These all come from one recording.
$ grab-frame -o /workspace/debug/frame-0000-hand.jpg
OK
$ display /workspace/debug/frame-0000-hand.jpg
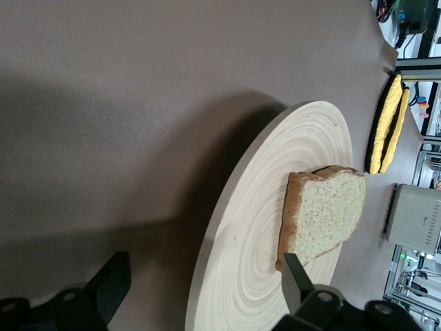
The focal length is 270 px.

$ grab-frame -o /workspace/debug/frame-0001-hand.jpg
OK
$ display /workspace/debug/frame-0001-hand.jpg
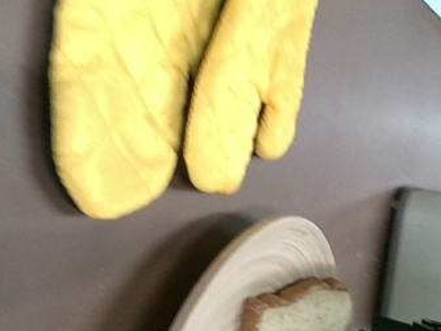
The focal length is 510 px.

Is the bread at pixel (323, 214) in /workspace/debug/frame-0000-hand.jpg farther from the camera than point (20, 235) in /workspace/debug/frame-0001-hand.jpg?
yes

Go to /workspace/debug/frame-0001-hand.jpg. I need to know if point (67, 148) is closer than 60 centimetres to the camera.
yes

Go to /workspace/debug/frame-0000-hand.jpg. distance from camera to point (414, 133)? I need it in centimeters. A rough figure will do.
127 centimetres

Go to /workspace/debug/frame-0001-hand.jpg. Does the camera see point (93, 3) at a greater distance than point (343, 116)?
no

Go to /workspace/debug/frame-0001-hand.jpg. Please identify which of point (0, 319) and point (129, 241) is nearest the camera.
point (0, 319)

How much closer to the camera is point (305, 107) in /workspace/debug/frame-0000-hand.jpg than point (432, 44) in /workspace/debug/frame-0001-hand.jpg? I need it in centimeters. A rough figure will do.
63 centimetres

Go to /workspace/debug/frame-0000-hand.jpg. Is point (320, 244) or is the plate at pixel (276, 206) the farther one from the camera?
point (320, 244)

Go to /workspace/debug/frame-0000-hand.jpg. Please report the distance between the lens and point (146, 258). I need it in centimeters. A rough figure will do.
18 centimetres

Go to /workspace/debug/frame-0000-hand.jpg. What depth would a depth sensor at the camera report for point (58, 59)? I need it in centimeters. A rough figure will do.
12 centimetres

